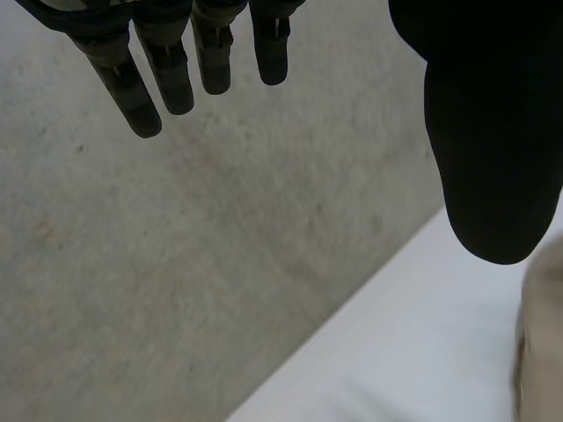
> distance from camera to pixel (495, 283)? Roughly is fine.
It's 38 centimeters away.
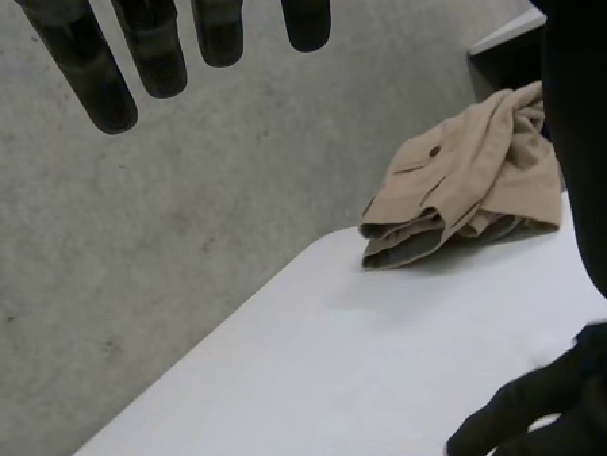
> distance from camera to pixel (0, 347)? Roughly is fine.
It's 58 centimeters away.
